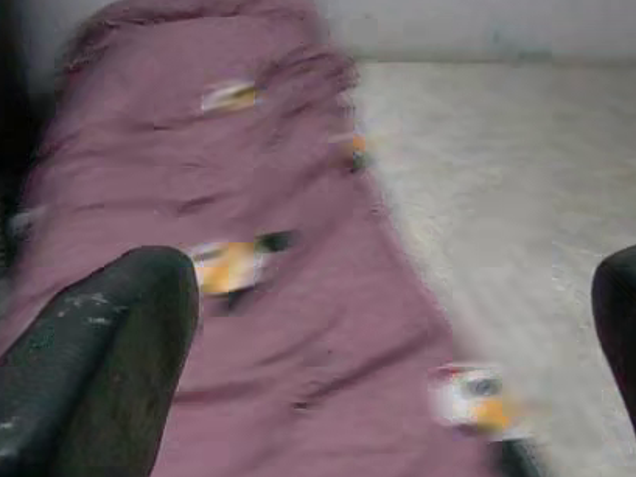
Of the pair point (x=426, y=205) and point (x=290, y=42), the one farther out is point (x=290, y=42).
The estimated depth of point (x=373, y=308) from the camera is 641mm.
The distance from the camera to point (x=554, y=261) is 767mm.
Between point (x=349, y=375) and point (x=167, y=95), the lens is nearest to point (x=349, y=375).
